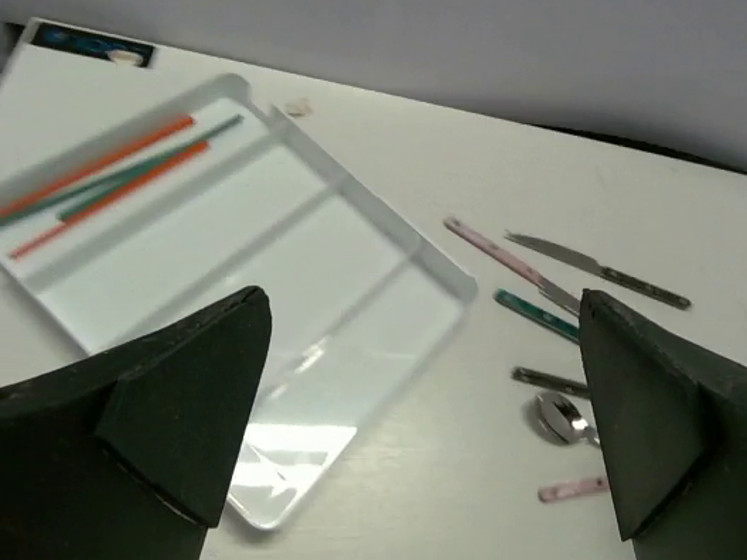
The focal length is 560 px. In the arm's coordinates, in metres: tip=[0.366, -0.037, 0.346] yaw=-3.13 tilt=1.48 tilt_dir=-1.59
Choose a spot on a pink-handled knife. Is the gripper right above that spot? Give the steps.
Pink-handled knife: at (495, 253)
Going straight down, the gripper lands at: (281, 494)
Gap right in the picture ≈ 0.180 m
Gap up in the picture ≈ 0.244 m
Picture right, in the arm's axes = (cos(yaw), sin(yaw)) = (cos(-3.13), sin(-3.13)) = (-1.000, -0.012)
Picture up, in the arm's axes = (-sin(yaw), cos(yaw)) = (0.012, -1.000)
Move = gap right * picture right + gap up * picture up = 0.180 * (-1.000, -0.012) + 0.244 * (0.012, -1.000) = (-0.177, -0.246) m
Target = tip + move = (0.366, -0.037) + (-0.177, -0.246) = (0.189, -0.283) m
Distance to move = sqrt((-0.177)^2 + (-0.246)^2) = 0.303 m
Lined up (within 0.02 m)? 0.303 >= 0.02, so no
